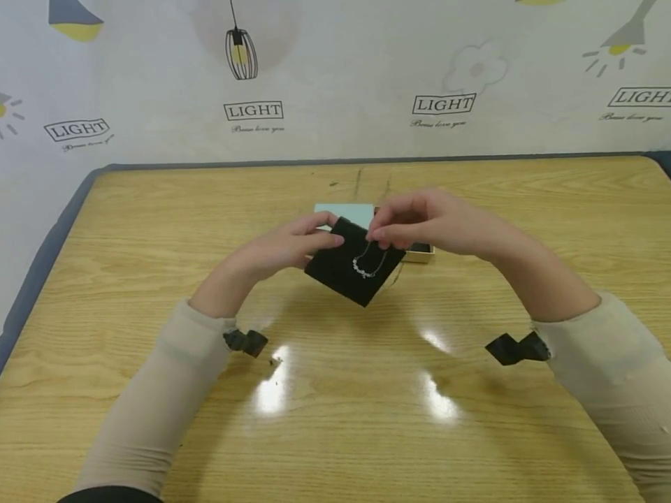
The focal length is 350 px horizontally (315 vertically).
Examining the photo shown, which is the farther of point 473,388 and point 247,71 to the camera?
point 247,71

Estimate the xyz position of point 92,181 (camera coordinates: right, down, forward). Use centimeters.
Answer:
(-44.9, -14.4, 60.6)

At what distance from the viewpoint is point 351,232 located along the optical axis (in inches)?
15.32

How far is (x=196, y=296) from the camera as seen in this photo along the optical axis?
33.0cm

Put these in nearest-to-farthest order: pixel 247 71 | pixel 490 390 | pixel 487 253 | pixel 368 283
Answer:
pixel 487 253, pixel 368 283, pixel 490 390, pixel 247 71

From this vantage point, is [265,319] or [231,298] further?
[265,319]

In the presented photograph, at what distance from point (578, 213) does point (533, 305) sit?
1.157 ft

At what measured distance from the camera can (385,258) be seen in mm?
387

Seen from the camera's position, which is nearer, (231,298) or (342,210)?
(231,298)

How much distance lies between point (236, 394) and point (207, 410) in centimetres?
4.0

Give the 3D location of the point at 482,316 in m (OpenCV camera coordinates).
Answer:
(0.194, 0.096, 0.487)

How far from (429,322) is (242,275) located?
0.891 ft

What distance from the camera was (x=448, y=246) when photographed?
0.320 m

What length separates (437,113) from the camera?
0.569 m

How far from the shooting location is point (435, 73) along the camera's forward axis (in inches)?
20.29

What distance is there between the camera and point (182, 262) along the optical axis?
521 mm

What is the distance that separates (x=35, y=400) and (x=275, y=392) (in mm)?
306

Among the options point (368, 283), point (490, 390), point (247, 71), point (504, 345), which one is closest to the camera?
point (504, 345)

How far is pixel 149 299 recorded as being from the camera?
487mm

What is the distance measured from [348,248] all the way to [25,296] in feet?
1.590

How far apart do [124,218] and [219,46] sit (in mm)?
335

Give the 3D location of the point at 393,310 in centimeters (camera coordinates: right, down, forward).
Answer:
(7.7, 8.9, 48.8)

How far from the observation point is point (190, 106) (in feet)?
1.732
